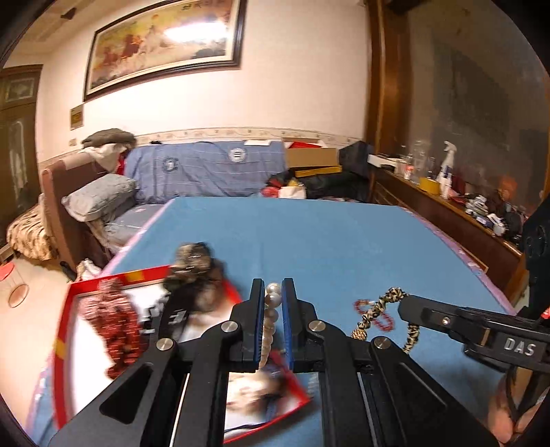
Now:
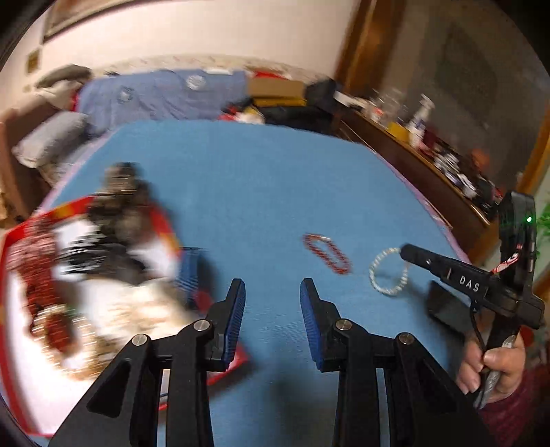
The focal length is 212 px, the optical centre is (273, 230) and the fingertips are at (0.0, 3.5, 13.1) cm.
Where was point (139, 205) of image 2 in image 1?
[212, 279]
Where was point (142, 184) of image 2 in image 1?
[214, 262]
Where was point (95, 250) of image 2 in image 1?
[174, 314]
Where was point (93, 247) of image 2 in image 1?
[172, 311]
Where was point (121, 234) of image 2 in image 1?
[197, 303]
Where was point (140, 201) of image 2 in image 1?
[212, 276]
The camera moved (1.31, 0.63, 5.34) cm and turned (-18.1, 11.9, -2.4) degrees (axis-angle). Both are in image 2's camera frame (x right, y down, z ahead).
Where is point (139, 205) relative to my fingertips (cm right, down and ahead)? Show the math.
In image 1: (212, 279)
Lens distortion: too large to triangulate
Estimated depth ~ 20.3 cm
Right of the camera ~ -15.1 cm
Down from the camera ~ -2.8 cm
Offset = (right, down, depth) - fingertips = (-15.1, -2.8, 20.3) - (0.0, 3.5, 13.1) = (-15.1, -6.3, 7.2) cm
Between the fingers? no
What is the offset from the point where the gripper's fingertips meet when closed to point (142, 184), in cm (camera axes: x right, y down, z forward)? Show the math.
In image 1: (214, 262)
Lens distortion: too large to triangulate
Estimated depth ~ 20.5 cm
Right of the camera ~ -14.9 cm
Down from the camera ~ -5.3 cm
Offset = (right, down, depth) - fingertips = (-14.9, -5.3, 20.5) - (0.0, 3.5, 13.1) = (-14.9, -8.8, 7.4) cm
Between the fingers? no
